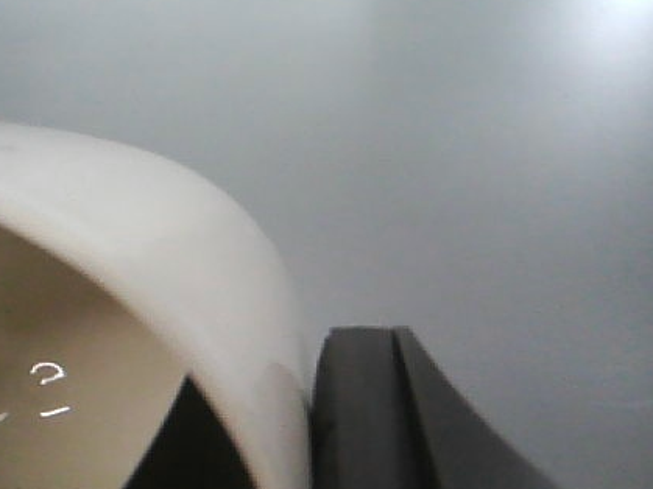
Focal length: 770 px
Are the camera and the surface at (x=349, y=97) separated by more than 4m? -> No
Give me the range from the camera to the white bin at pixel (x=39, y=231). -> 0.09m
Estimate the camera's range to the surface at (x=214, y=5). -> 1.79m
